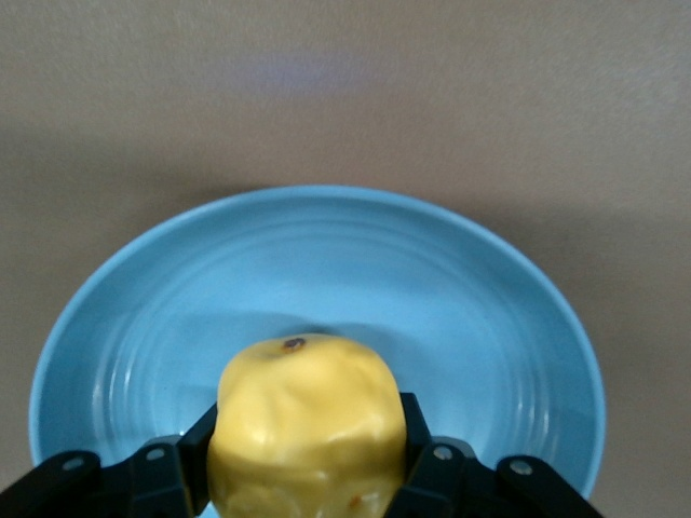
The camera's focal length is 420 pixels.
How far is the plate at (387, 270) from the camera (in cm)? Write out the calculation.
Actual size ≈ 17.4 cm
Opposite edges: (59, 316), (590, 348)
Size in the image = √((590 − 59)² + (348 − 316)²) = 532 px
Depth = focal length × actual size / size in the image = 420 × 17.4 / 532 = 13.7 cm
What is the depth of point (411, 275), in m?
0.14
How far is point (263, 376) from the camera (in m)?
0.12
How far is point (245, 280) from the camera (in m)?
0.14
